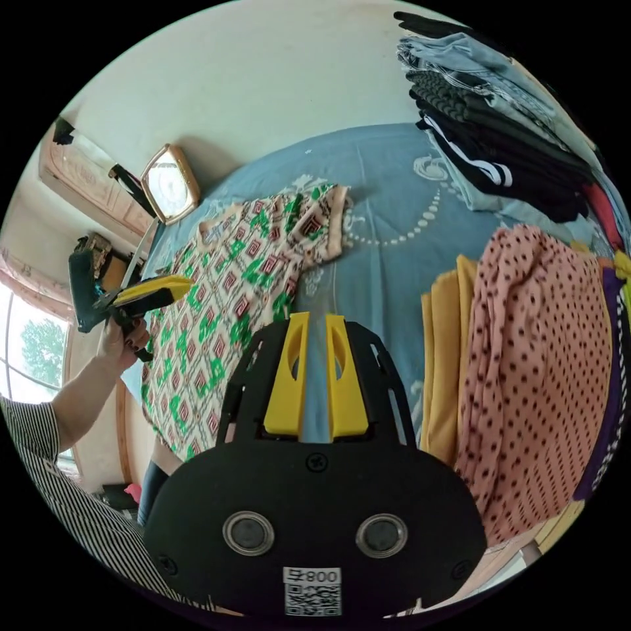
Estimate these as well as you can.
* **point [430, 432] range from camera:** 134 mm.
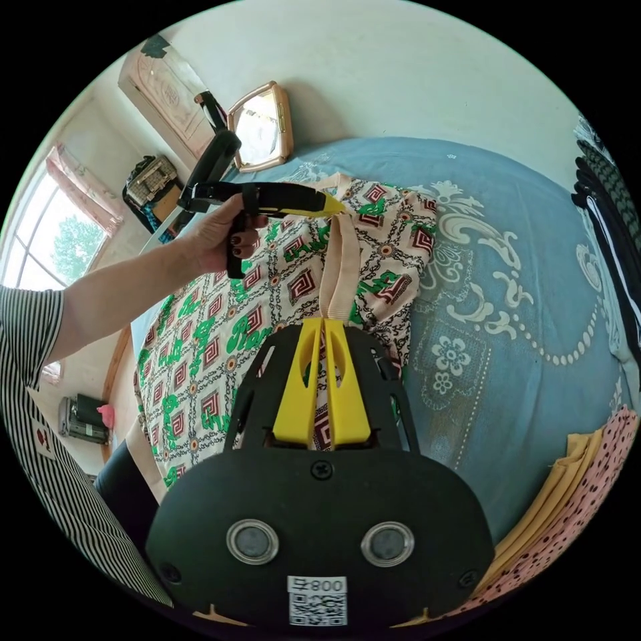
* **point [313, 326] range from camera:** 110 mm.
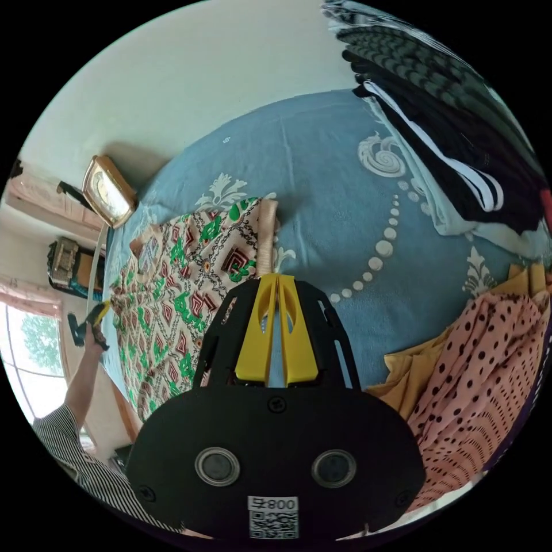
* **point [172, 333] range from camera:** 249 mm.
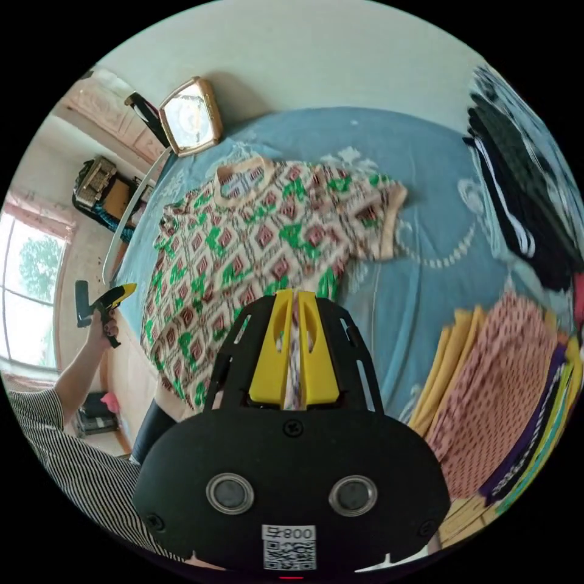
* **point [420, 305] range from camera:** 201 mm.
